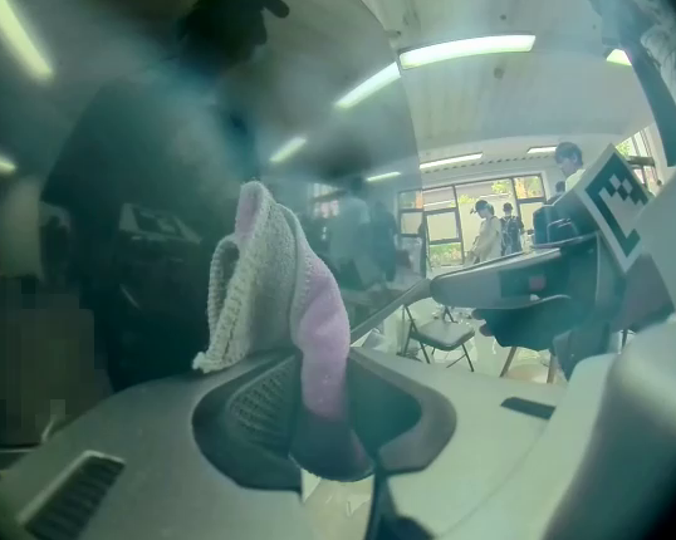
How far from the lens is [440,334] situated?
4.847 feet

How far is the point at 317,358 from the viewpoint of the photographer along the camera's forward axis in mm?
102

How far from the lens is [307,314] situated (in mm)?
104

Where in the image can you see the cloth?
(284, 275)

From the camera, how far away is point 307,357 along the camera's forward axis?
10.2cm

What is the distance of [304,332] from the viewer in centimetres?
10.3

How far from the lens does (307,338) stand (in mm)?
102
